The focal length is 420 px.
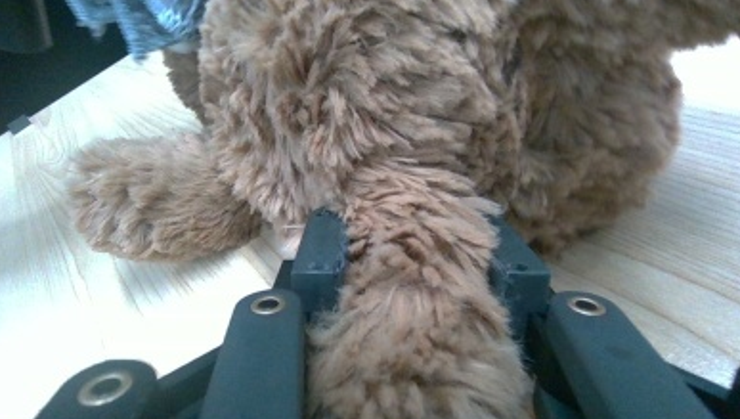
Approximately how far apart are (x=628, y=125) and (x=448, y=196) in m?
0.040

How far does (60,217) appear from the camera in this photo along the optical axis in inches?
10.45

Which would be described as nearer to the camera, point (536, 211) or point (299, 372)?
point (299, 372)

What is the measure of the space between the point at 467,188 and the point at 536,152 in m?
0.020

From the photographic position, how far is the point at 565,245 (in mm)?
112

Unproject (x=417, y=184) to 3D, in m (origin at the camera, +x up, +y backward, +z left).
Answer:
(0.005, -0.082, -0.009)

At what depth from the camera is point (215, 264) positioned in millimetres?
182

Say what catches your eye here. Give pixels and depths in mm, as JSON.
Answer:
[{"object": "plush limb", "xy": [412, 368], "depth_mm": 61}]

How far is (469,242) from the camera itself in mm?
77

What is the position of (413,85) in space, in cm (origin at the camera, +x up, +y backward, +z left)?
(2.4, -8.0, -0.8)

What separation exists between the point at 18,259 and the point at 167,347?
162 millimetres

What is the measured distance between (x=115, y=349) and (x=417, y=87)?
165 millimetres

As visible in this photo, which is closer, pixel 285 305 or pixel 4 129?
pixel 285 305

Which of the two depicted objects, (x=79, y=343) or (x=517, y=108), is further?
(x=79, y=343)

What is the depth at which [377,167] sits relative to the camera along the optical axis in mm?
84

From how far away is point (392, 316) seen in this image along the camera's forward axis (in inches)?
2.64

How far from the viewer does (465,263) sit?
7.5 centimetres

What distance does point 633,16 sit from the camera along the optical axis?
77 millimetres
